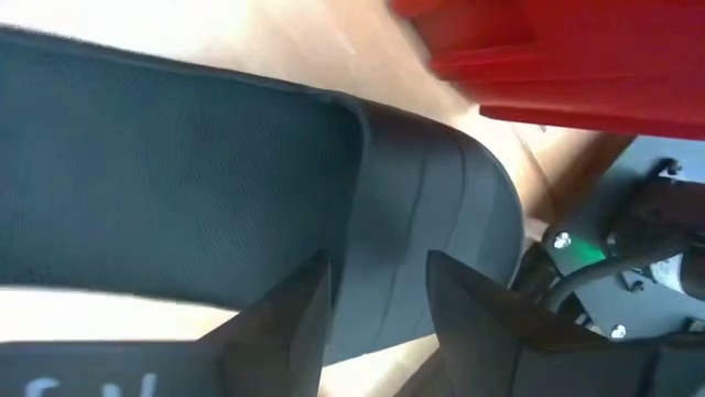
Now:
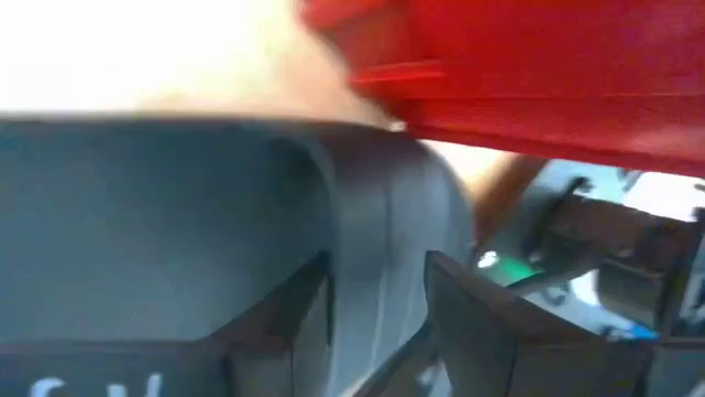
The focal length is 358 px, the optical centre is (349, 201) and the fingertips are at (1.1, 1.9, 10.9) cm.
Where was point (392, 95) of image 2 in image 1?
[471, 79]
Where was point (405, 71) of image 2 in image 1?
[487, 56]
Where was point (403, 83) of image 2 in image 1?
[483, 67]
